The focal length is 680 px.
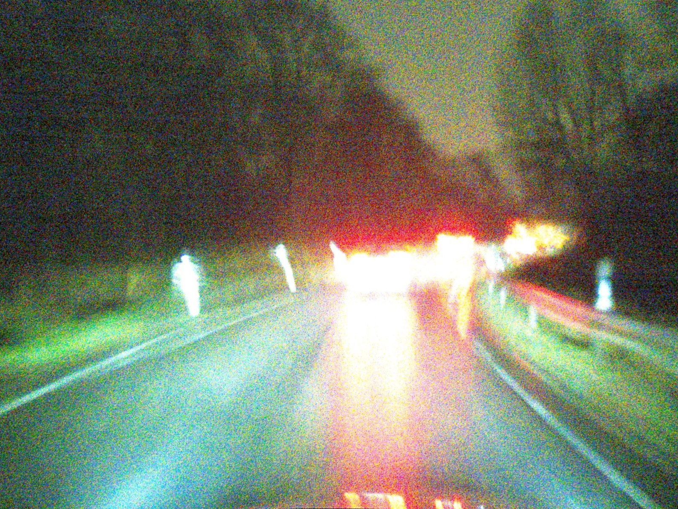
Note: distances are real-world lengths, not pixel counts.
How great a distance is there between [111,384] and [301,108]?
115 ft

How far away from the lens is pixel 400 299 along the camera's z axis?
18259mm

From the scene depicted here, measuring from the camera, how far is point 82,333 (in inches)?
410

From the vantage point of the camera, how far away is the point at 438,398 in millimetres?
6897

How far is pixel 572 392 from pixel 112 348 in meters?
5.97

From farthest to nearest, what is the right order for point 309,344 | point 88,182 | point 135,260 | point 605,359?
point 135,260, point 88,182, point 309,344, point 605,359

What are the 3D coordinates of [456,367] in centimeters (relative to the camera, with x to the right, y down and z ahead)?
(147, 134, 860)

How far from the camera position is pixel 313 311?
564 inches

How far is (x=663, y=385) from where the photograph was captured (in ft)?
22.4

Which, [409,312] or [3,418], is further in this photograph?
[409,312]

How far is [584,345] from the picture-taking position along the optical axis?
9079mm

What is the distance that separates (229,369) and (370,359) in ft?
6.14

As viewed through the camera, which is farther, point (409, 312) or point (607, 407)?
point (409, 312)

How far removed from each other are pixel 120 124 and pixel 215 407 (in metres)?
21.3

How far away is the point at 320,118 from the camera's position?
3658cm

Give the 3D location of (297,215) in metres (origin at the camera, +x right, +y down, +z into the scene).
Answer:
(-2.52, -2.25, 41.02)

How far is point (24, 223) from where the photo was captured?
738 inches

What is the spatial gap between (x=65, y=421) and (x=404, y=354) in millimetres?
4791

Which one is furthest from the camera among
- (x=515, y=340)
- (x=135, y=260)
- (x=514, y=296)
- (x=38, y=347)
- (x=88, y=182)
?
(x=135, y=260)

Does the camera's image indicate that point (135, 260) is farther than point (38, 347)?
Yes

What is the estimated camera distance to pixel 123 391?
6.84m

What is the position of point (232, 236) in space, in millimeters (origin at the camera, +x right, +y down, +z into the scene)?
(-4760, -738, 30302)

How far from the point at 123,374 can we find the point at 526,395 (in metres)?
4.40
